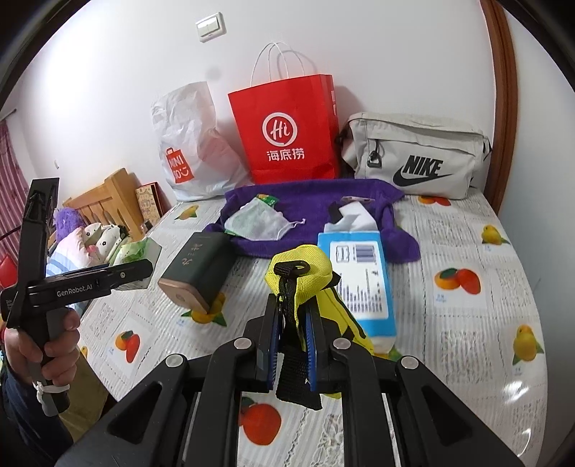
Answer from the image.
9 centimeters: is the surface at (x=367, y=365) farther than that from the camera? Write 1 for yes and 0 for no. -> 0
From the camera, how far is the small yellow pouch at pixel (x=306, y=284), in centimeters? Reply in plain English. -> The range from the camera to the small yellow pouch at pixel (x=306, y=284) is 10.6 centimeters.
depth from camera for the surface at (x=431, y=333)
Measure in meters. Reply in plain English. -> The surface at (x=431, y=333) appears at a camera distance of 0.222 meters.
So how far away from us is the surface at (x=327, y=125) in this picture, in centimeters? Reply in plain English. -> The estimated depth of the surface at (x=327, y=125) from the camera is 42.6 centimeters.
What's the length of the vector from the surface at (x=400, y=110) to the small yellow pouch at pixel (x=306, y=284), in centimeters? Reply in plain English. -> The surface at (x=400, y=110) and the small yellow pouch at pixel (x=306, y=284) are 57.3 centimeters apart.
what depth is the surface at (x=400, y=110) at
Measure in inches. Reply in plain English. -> Seen from the camera, the surface at (x=400, y=110) lies at a depth of 17.6 inches.
